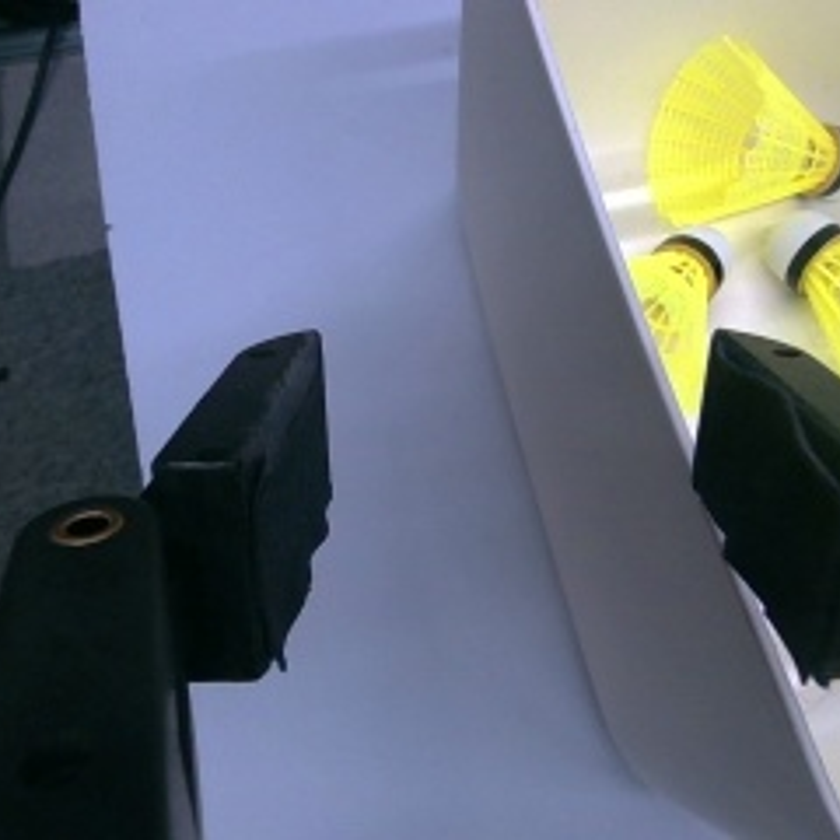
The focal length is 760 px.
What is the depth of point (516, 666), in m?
0.243
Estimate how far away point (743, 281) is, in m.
0.292
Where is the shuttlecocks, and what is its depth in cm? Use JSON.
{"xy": [743, 134], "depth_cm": 25.5}
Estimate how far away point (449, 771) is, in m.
0.231
